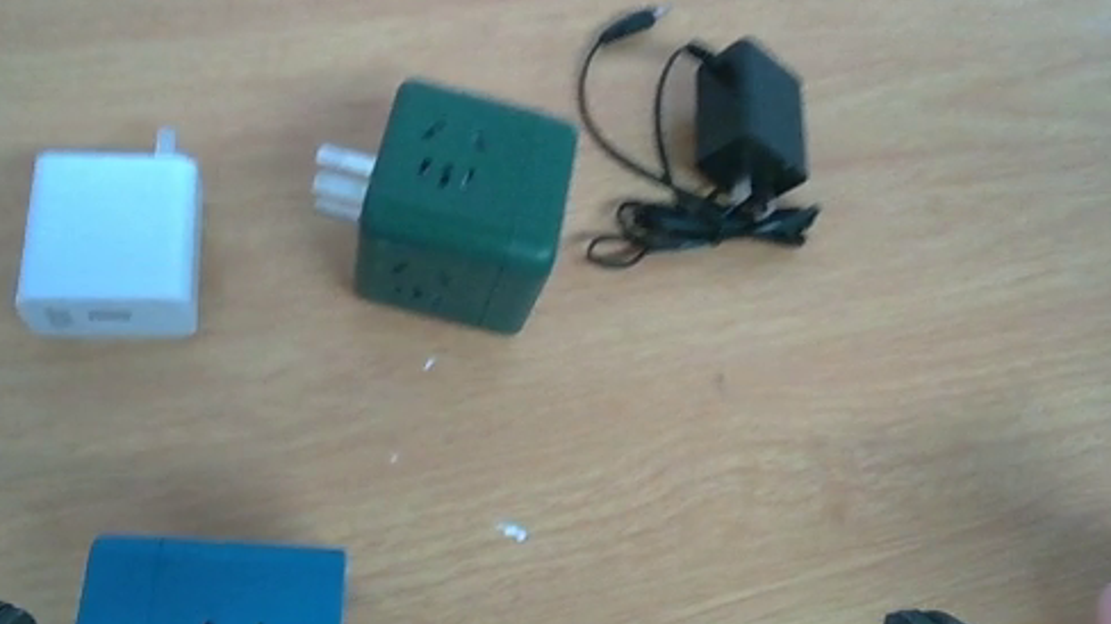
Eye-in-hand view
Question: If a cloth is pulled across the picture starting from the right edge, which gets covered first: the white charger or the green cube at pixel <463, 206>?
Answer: the green cube

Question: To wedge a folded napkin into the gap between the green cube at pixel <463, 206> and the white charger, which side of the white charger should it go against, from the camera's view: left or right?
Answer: right

